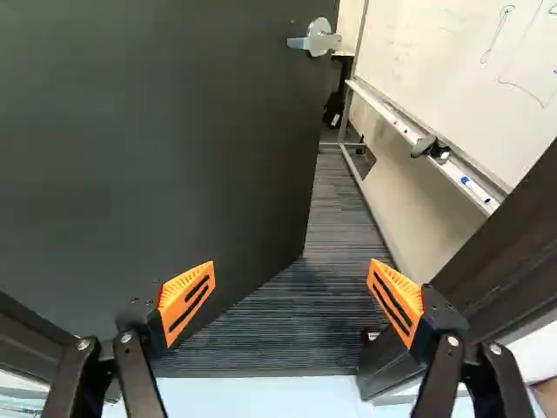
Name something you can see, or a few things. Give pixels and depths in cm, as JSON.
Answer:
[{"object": "whiteboard", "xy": [461, 70], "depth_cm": 69.3}, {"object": "blue-capped marker", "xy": [474, 188], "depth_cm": 63.3}]

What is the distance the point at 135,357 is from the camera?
9.4 cm

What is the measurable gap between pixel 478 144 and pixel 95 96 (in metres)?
0.973

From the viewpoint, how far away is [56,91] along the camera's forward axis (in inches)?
11.43

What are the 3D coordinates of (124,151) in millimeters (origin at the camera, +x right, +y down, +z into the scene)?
(-309, -127, 392)

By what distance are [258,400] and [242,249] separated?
56.8cm

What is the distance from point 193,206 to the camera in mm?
560

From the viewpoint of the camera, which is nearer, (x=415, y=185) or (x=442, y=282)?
(x=442, y=282)

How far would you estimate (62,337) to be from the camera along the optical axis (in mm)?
547

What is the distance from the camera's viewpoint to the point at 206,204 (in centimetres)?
58.6

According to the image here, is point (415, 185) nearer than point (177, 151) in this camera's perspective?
No

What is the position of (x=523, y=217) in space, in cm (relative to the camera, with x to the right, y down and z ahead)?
(30.1, -0.2, 25.6)

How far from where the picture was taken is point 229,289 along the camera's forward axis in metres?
0.908

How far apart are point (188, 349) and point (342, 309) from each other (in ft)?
2.343

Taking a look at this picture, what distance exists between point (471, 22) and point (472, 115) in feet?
0.995

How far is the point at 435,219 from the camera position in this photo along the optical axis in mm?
979

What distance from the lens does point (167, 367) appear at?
2.755 feet

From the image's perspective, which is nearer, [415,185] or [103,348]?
[103,348]
